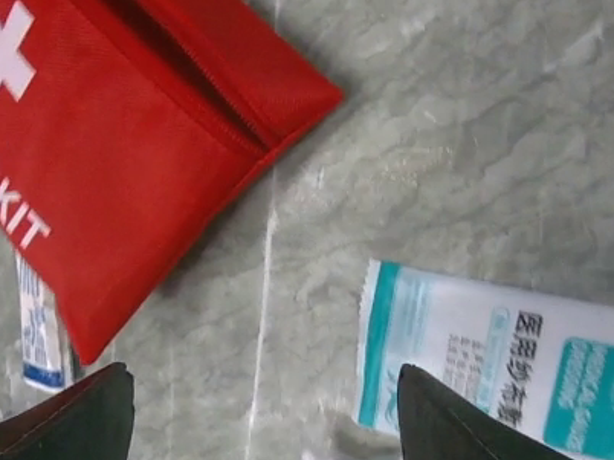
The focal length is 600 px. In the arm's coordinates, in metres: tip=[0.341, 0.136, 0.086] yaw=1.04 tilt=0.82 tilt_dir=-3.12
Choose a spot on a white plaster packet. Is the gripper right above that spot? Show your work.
White plaster packet: at (605, 382)
Spot straight below the gripper: (369, 322)
Gap right in the image ~ 0.072 m
Gap up in the image ~ -0.011 m
Image right, in the arm's axes = (cos(yaw), sin(yaw)) = (cos(1.04), sin(1.04)) = (0.506, 0.862)
Image up, in the arm's axes = (-sin(yaw), cos(yaw)) = (-0.862, 0.506)
Move = gap right * image right + gap up * image up = 0.072 * (0.506, 0.862) + (-0.011) * (-0.862, 0.506) = (0.046, 0.056) m
New position = tip + move = (0.341, 0.136) + (0.046, 0.056) = (0.387, 0.192) m
Distance to move = sqrt(0.046**2 + 0.056**2) = 0.072 m
Lined up (within 0.02 m)? 0.072 >= 0.02, so no
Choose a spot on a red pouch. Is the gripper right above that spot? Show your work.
Red pouch: at (107, 92)
Spot straight below the gripper: (369, 322)
Gap right in the image ~ -0.074 m
Gap up in the image ~ 0.076 m
Image right, in the arm's axes = (cos(yaw), sin(yaw)) = (cos(1.04), sin(1.04)) = (0.506, 0.862)
Image up, in the arm's axes = (-sin(yaw), cos(yaw)) = (-0.862, 0.506)
Move = gap right * image right + gap up * image up = -0.074 * (0.506, 0.862) + 0.076 * (-0.862, 0.506) = (-0.103, -0.025) m
New position = tip + move = (0.341, 0.136) + (-0.103, -0.025) = (0.238, 0.111) m
Distance to move = sqrt((-0.103)**2 + (-0.025)**2) = 0.106 m
Lined up (within 0.02 m)? 0.106 >= 0.02, so no
